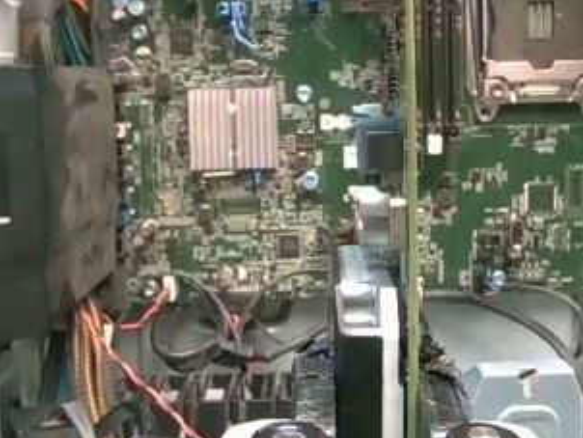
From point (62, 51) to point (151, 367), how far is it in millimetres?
166

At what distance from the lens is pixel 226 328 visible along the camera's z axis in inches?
15.64

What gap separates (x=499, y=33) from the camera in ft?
1.224

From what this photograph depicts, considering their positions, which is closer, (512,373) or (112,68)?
(512,373)

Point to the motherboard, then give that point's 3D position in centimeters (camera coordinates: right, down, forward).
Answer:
[570,186], at (14.6, -1.7, 39.1)

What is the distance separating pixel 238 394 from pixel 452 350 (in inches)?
5.20

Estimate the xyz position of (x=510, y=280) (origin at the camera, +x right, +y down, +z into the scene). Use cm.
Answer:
(11.6, 3.2, 40.1)

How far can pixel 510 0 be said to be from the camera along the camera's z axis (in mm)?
370

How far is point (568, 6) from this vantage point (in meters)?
0.370

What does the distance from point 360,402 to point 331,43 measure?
27.9 cm

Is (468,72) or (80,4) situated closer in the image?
(80,4)

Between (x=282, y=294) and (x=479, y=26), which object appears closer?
(x=479, y=26)

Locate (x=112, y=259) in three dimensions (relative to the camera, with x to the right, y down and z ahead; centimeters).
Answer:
(-8.5, 1.9, 37.5)

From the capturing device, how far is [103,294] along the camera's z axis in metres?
0.373

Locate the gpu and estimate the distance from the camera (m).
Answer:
[365,425], 0.128 m

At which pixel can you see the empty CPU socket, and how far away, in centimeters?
(541, 16), 37.1 centimeters

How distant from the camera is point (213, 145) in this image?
385 mm

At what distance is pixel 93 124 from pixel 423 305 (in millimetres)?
196

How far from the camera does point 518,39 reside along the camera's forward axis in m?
0.374

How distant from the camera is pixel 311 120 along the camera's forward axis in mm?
388
